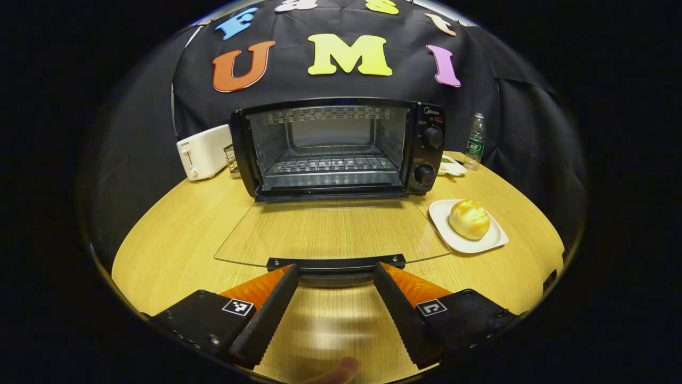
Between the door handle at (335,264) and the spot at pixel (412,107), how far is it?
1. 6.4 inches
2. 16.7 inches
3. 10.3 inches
3
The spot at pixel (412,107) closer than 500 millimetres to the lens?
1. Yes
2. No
1
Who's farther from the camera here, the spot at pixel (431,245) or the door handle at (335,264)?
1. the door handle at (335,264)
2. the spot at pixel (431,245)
2
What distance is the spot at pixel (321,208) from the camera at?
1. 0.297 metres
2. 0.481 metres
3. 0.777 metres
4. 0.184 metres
1
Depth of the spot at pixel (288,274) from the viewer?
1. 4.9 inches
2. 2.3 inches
1
